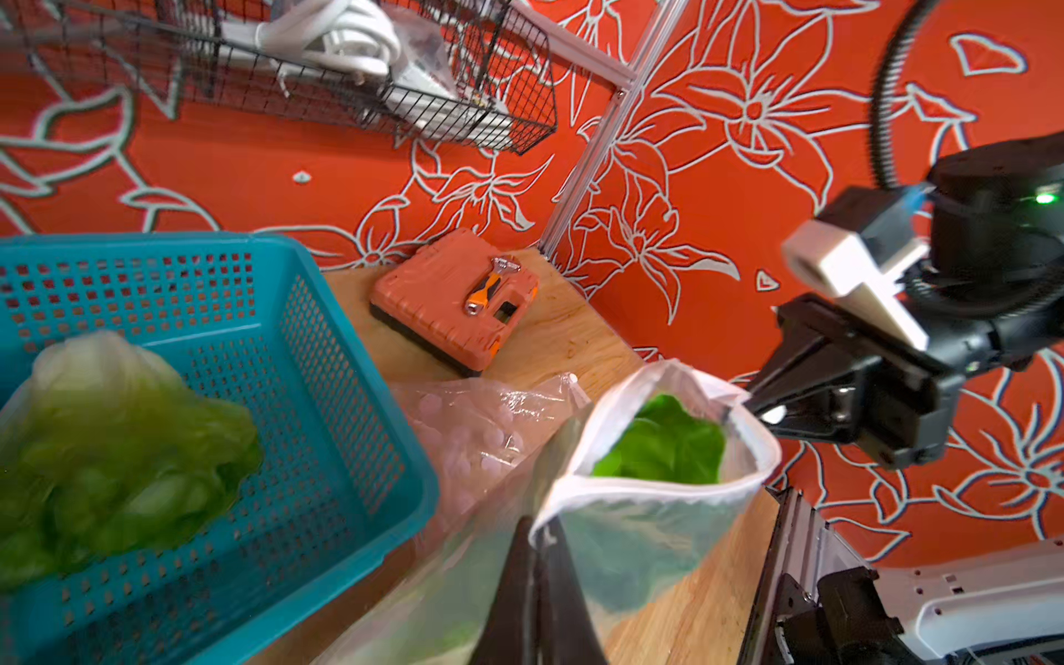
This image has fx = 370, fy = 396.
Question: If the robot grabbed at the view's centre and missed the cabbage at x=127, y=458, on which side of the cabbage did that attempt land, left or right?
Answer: right

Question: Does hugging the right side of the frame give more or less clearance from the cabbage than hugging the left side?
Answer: more

